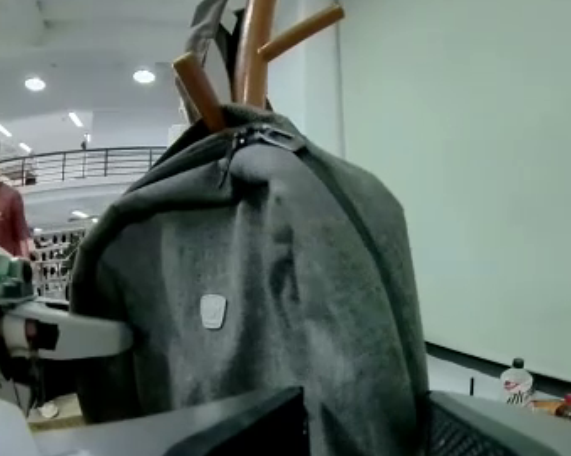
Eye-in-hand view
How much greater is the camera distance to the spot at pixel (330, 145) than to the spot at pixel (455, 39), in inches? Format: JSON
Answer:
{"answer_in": 23.9}
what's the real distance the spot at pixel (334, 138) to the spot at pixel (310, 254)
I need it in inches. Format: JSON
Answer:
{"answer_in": 52.4}
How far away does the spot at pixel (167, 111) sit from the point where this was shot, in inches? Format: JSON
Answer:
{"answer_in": 247.0}
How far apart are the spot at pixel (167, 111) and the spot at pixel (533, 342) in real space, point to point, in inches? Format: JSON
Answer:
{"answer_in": 298.2}
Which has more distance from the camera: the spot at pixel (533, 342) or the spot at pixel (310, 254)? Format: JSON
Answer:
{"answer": "spot at pixel (533, 342)"}
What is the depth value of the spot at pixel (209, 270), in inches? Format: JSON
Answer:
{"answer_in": 6.0}
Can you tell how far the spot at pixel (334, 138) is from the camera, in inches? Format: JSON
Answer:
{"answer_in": 52.0}
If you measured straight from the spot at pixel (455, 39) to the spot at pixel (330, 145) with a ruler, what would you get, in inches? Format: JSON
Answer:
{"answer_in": 29.6}
